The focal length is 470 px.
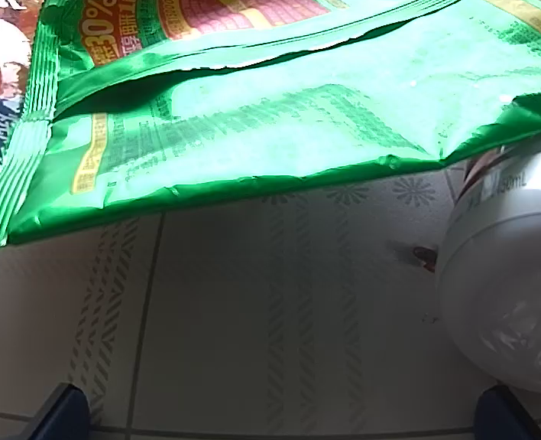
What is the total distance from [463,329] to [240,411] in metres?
0.06

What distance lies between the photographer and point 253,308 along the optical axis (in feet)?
0.44

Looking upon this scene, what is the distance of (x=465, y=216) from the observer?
9.4 cm

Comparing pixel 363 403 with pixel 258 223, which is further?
pixel 258 223

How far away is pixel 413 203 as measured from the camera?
160 millimetres

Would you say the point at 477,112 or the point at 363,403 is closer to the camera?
the point at 477,112

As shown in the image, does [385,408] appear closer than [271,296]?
Yes

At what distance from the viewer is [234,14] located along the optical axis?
0.16 meters

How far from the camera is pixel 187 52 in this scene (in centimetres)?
14.0

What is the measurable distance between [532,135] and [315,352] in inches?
3.10

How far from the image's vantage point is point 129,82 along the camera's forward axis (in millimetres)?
127

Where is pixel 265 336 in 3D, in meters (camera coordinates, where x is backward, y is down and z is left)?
(-0.128, 0.032, 0.001)

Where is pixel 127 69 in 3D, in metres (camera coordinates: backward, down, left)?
(-0.133, -0.046, 0.043)

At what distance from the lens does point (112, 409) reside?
0.11 metres

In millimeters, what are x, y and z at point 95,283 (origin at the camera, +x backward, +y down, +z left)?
(-139, 19, 55)

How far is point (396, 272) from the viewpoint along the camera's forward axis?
14.2 centimetres

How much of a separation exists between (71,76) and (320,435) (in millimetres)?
127

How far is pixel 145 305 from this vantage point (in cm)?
13.5

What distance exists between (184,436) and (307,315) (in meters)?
0.05

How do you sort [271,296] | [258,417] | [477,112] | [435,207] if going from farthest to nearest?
[435,207] > [271,296] > [258,417] > [477,112]

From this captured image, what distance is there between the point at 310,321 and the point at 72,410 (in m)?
0.07

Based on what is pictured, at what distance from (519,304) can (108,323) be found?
110mm

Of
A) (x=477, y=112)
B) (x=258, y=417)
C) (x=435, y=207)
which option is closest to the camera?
(x=477, y=112)
